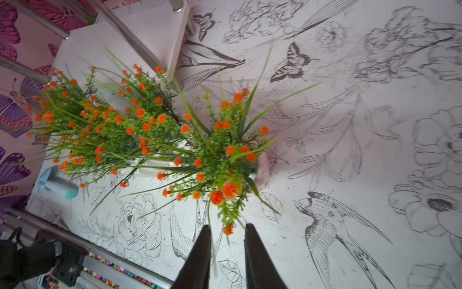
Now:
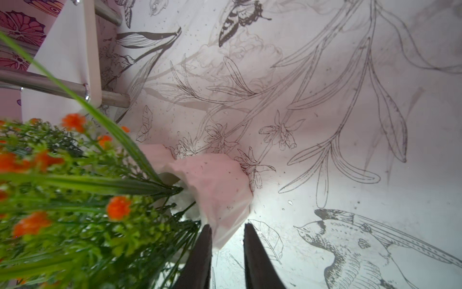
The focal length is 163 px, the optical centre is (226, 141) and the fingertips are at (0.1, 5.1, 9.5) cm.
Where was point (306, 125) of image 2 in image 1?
[313, 143]
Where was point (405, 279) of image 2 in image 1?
[348, 235]
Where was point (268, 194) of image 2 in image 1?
[280, 177]
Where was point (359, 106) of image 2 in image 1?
[343, 141]
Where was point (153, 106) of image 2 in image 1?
[205, 99]
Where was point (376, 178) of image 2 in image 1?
[344, 179]
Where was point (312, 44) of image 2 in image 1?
[326, 102]
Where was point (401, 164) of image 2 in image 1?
[356, 174]
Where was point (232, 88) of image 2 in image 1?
[272, 108]
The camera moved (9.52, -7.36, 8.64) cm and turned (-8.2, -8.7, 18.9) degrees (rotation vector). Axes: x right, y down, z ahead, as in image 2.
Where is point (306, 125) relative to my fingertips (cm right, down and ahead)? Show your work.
Same point in image 1: (313, 143)
Lens distortion: small
With the camera's turn undone = (313, 143) rotated by (8.2, 8.7, -18.9) degrees = (341, 83)
Shift in y = 83 − 125 = -42 px
Pixels from centre = 83 − 141 = -58 px
Depth = (focal length × move down − pixels from centre × move ahead) / shift = (163 × (-7.36) − (-58) × 8.64) / (-42) = (-1199.68 − (-501.12)) / (-42) = -698.56 / (-42) = 16.6 cm
Right of the camera = (x − centre x) × depth / focal length = (306 − 226) × 16.6 / 163 = 8.1 cm
Down from the camera = (y − centre y) × depth / focal length = (125 − 141) × 16.6 / 163 = -1.6 cm
Offset = (right, down, depth) − fingertips = (8.1, -1.6, 16.6) − (0.1, 5.1, 9.5) = (8.0, -6.7, 7.1) cm
Is that point where the fingertips would close? no
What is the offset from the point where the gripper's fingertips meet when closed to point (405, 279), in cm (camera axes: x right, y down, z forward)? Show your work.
Same point in image 1: (348, 235)
Lens distortion: small
With the camera's turn undone = (348, 235) rotated by (8.2, 8.7, -18.9) degrees = (407, 166)
Shift in y = 166 − 279 = -113 px
Pixels from centre = 166 − 141 = 25 px
Depth = (focal length × move down − pixels from centre × move ahead) / shift = (163 × (-7.36) − 25 × 8.64) / (-113) = (-1199.68 − 216) / (-113) = -1415.68 / (-113) = 12.5 cm
Right of the camera ≈ 13.8 cm
Down from the camera ≈ 9.9 cm
Offset = (right, down, depth) − fingertips = (13.8, 9.9, 12.5) − (0.1, 5.1, 9.5) = (13.7, 4.8, 3.0) cm
Is that point where the fingertips would close? no
